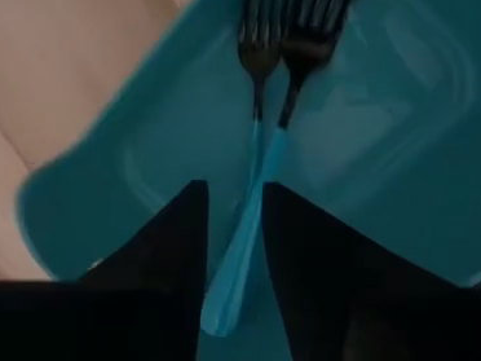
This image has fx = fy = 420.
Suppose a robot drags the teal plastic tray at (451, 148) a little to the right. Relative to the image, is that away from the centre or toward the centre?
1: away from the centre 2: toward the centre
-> 1
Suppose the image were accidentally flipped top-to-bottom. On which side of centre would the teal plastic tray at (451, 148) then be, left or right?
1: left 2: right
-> 2
